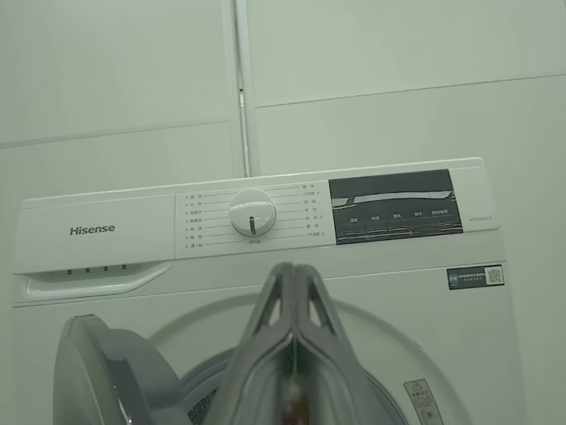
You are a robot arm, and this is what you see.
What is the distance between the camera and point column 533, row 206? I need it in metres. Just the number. 1.011
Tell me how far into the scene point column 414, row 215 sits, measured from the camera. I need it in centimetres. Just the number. 44.6
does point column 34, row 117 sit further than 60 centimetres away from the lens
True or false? true
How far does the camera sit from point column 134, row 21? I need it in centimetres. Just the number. 123.9
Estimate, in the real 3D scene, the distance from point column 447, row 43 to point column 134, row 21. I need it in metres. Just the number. 0.938
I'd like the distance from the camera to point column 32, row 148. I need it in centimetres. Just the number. 118.8
